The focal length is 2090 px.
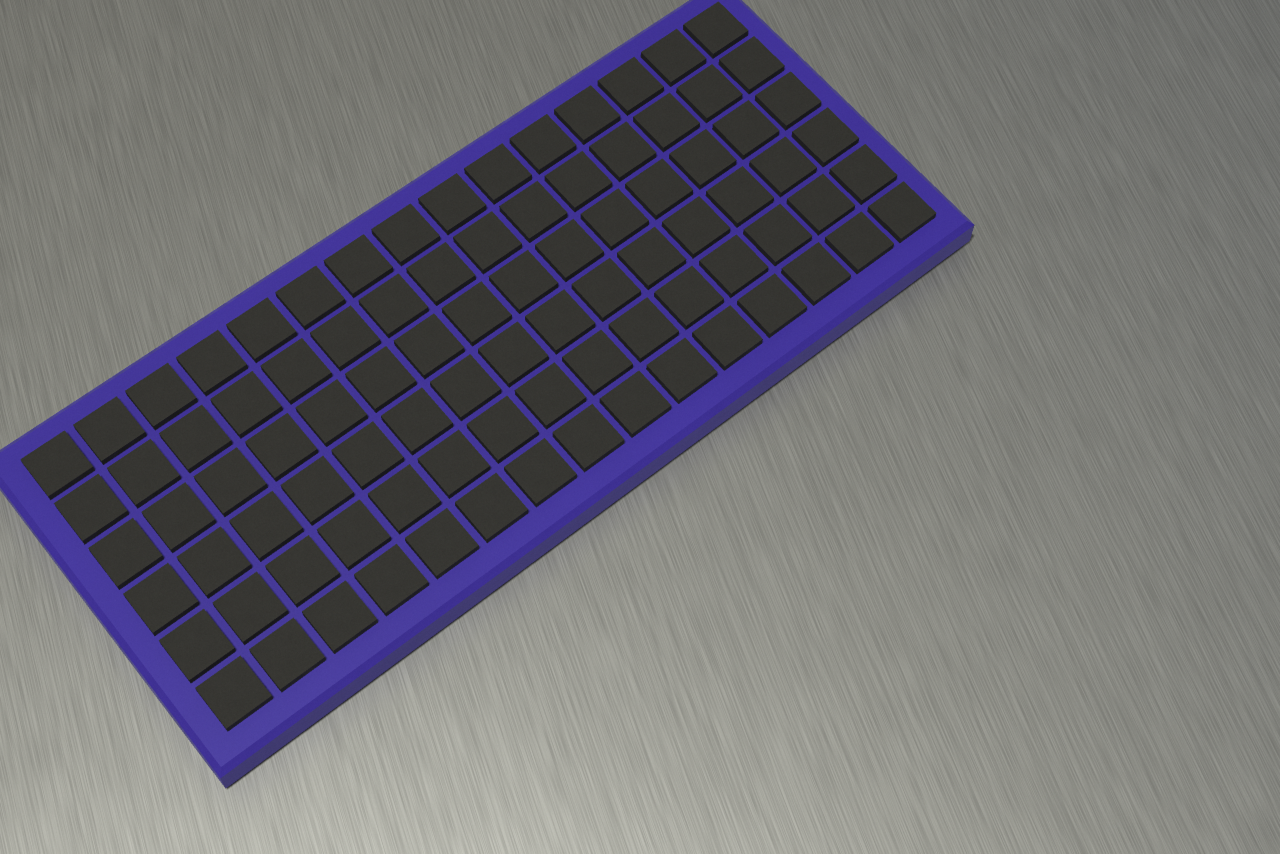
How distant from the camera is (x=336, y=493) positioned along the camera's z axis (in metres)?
0.641

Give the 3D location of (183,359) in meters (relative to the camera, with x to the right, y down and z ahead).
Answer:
(-0.144, -0.021, 0.660)

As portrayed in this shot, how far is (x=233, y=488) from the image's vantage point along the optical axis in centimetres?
64.0

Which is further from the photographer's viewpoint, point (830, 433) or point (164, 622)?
point (830, 433)

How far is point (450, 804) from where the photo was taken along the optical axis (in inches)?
24.22

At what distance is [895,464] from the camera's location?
668 mm

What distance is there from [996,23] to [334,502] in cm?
29.7

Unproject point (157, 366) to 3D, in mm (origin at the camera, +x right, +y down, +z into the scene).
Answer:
(-152, -19, 662)

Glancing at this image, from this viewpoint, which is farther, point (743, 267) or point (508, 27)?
point (508, 27)

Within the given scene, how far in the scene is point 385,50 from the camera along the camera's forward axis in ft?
2.415

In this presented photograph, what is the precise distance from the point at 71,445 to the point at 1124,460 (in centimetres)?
33.1

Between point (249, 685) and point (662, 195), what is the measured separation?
0.690 feet

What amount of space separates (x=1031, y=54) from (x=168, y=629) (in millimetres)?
359

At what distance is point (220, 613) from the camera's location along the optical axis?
0.623 m

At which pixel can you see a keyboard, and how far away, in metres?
(469, 373), 0.660 metres

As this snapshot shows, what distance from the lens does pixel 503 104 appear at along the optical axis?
0.727 m

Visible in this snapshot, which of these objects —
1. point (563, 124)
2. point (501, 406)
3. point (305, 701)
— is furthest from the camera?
point (563, 124)

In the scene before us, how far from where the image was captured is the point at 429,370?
0.660 m
